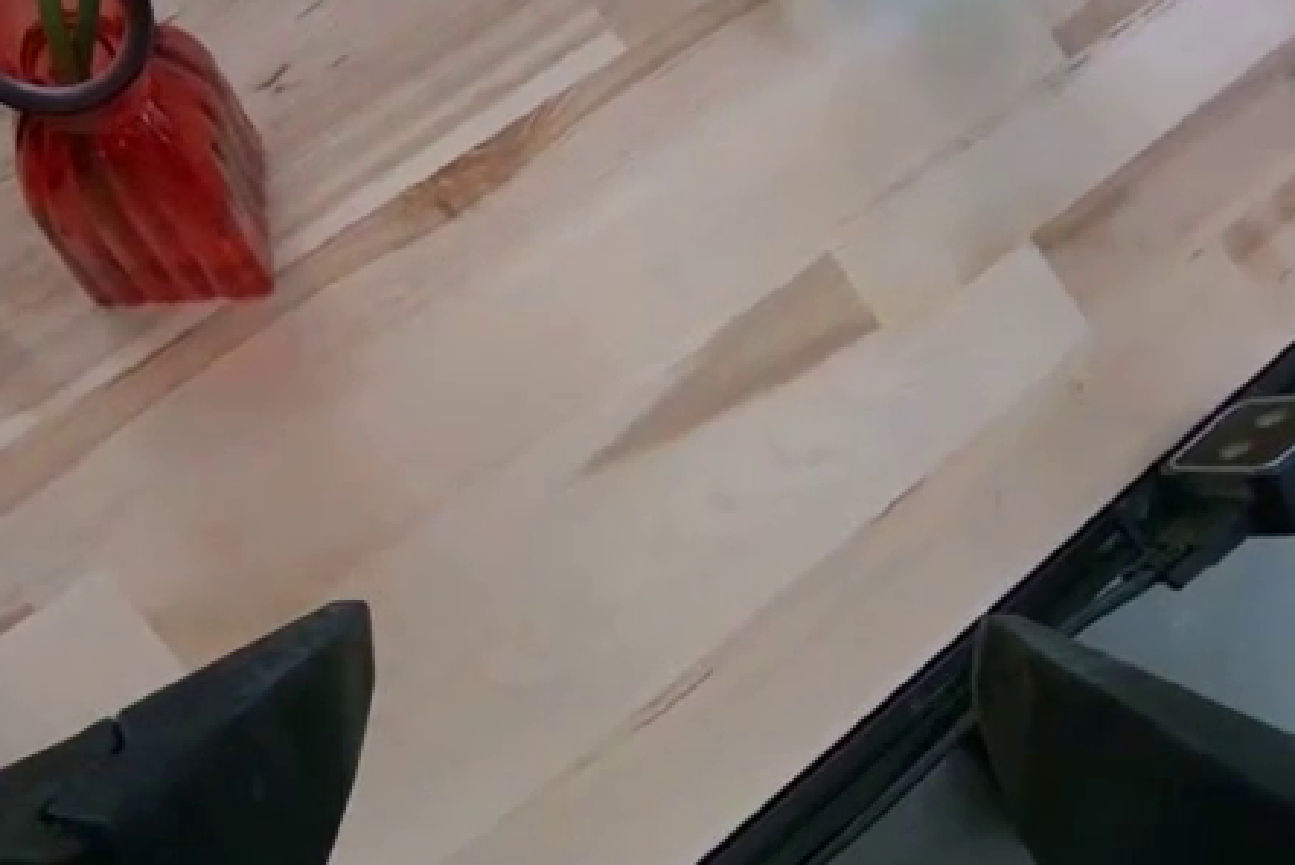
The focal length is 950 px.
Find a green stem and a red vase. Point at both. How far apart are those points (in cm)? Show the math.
Green stem: at (50, 24), depth ≈ 17.6 cm
Red vase: at (141, 161), depth ≈ 21.0 cm
Gap across the image ≈ 1.4 cm
Depth gap = 21.0 - 17.6 = 3.4 cm
Straight-line distance = √(gap across the image² + depth gap²) = √(1.4² + 3.4²) = 3.7 cm
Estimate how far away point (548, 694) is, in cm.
29.8
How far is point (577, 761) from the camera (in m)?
0.299
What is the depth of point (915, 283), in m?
0.333
